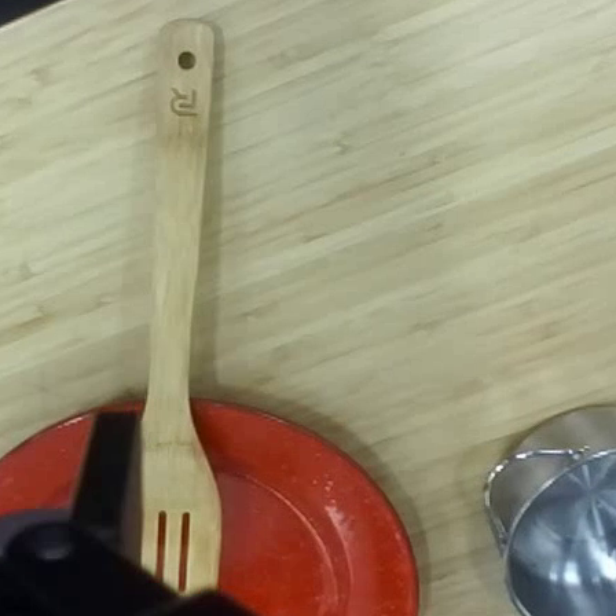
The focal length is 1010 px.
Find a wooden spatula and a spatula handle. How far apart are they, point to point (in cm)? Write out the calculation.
Wooden spatula: at (182, 502), depth ≈ 50.2 cm
Spatula handle: at (187, 37), depth ≈ 44.3 cm
Offset in the image plane ≈ 21.5 cm
Depth offset = 50.2 − 44.3 = 5.9 cm
Straight-line distance = √(offset in the image plane² + depth offset²) = √(21.5² + 5.9²) = 22.3 cm
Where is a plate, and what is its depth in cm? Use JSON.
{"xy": [316, 546], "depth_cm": 55.0}
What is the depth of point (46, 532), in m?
0.115
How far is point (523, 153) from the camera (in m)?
0.472
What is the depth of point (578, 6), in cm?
44.6
